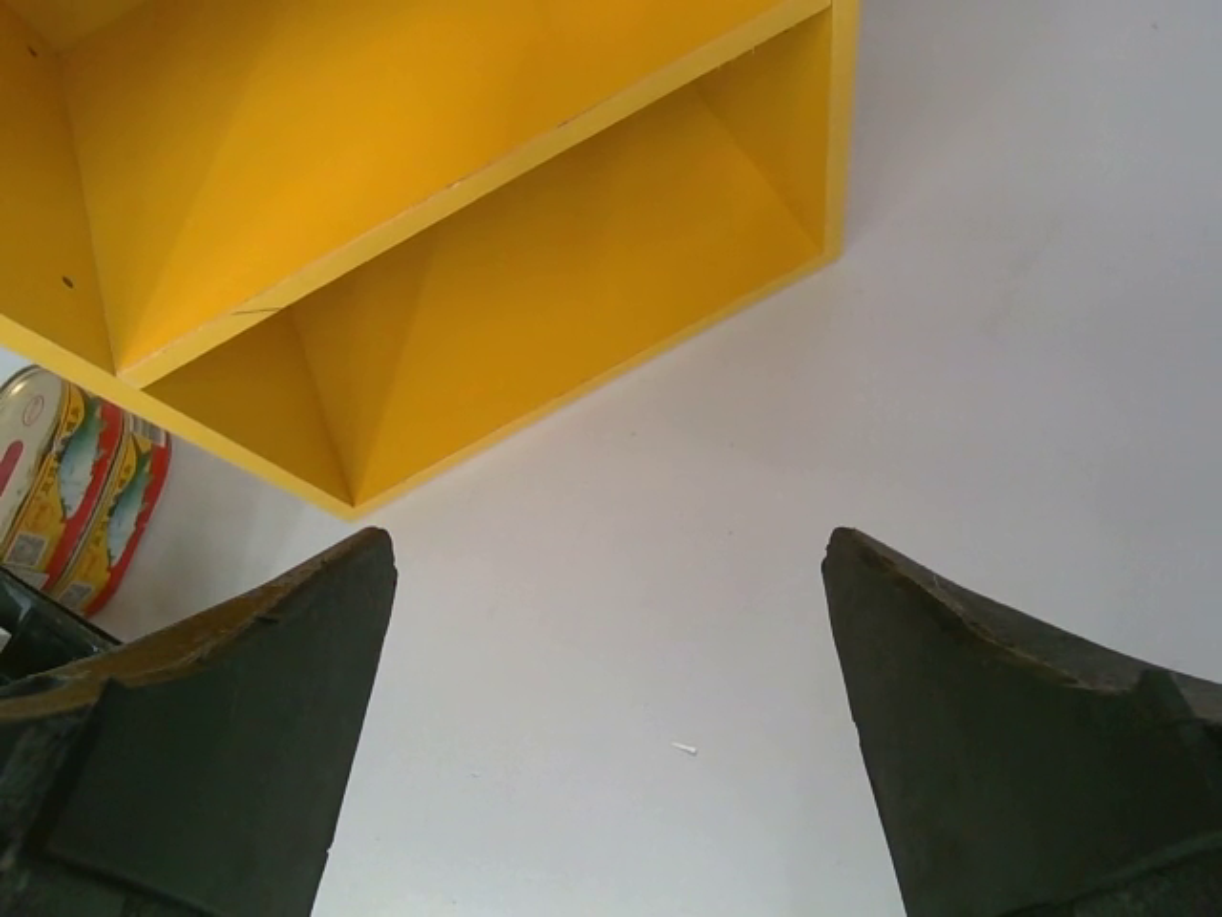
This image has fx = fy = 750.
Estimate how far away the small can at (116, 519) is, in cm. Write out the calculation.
True span ≈ 3.3 cm
Edge pixels: (95, 510), (142, 530)
Apparent span = √((142 − 95)² + (530 − 510)²) = 51 px
Distance = focal length × true span / apparent span = 750 × 3.3 / 51 = 48.5 cm
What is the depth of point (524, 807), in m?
0.384
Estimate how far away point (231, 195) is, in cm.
31.9
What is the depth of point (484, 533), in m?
0.445
